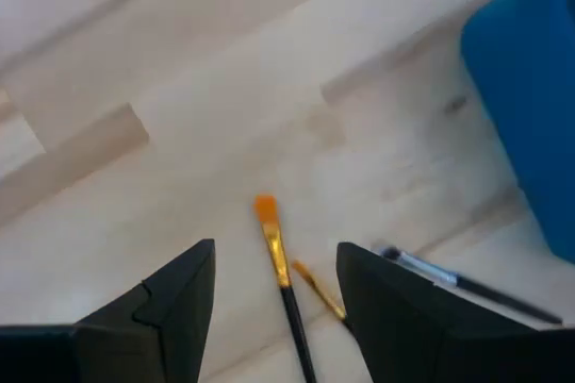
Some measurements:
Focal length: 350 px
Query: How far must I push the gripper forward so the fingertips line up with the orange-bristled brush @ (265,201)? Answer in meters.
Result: 0.089
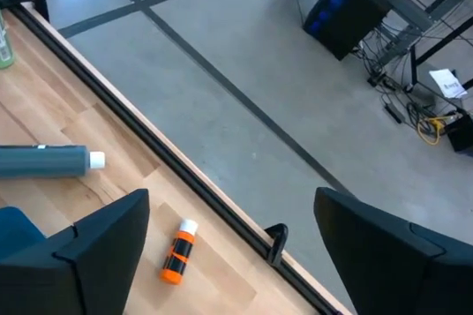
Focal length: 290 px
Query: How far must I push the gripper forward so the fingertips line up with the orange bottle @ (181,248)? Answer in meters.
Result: 0.272
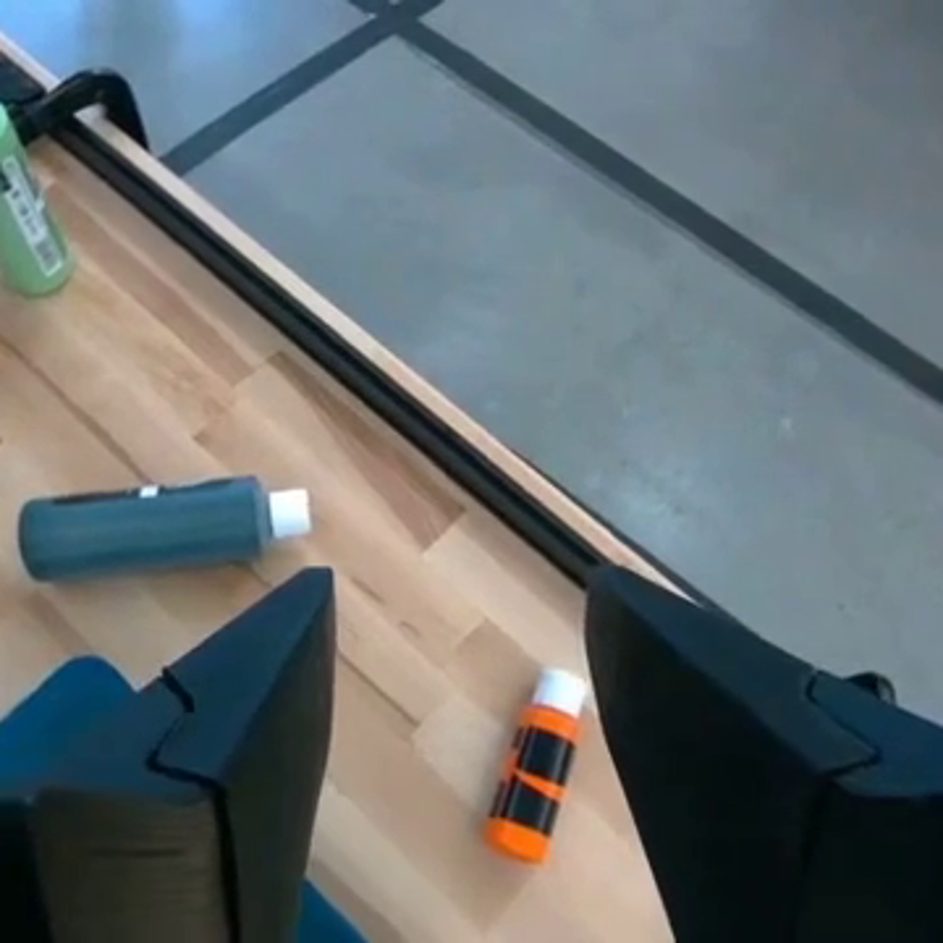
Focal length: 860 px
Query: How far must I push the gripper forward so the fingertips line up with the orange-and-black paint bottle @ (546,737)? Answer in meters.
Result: 0.280
